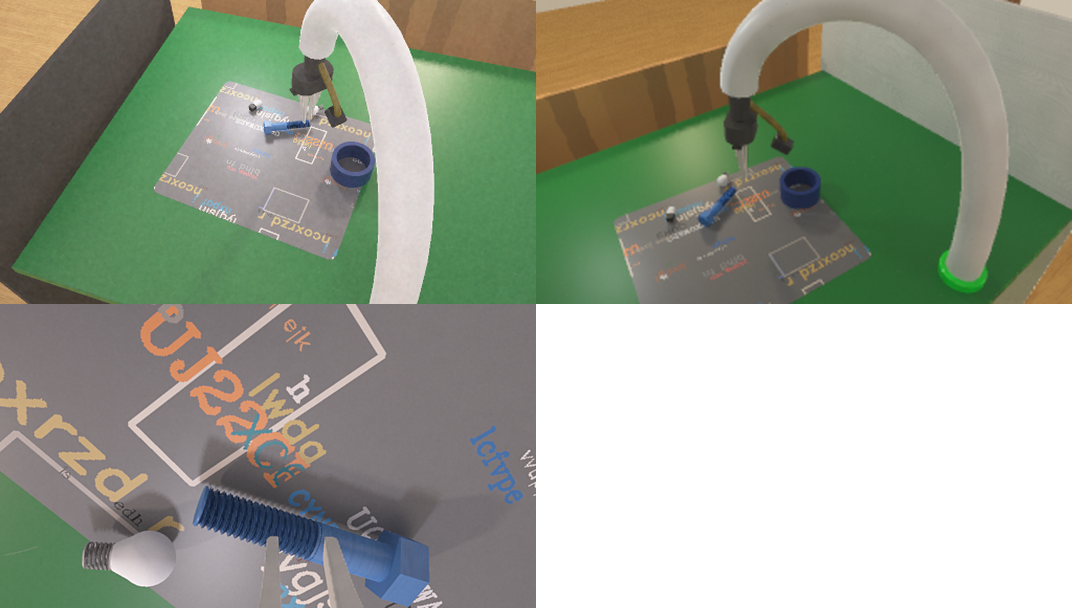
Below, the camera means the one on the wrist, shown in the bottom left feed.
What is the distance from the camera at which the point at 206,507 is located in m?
0.188

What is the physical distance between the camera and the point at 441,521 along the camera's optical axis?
22.2cm

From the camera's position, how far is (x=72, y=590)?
0.245 m

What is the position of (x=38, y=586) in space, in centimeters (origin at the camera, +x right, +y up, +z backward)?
(-13.2, -7.5, -24.3)

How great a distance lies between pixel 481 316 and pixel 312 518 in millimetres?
118

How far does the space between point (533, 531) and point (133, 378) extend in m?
0.217

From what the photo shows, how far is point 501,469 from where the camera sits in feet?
0.677

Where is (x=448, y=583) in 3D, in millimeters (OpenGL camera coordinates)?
(104, -73, -246)

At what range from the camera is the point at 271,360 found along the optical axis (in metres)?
0.177

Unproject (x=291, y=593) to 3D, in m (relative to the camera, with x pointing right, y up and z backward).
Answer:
(0.014, -0.080, -0.248)

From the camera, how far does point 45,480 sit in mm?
206

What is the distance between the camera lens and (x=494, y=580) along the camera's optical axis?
0.245m

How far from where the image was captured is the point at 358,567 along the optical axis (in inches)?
8.01

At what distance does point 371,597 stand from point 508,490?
0.096 metres

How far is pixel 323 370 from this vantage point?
0.180 metres

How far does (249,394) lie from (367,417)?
5.4 centimetres
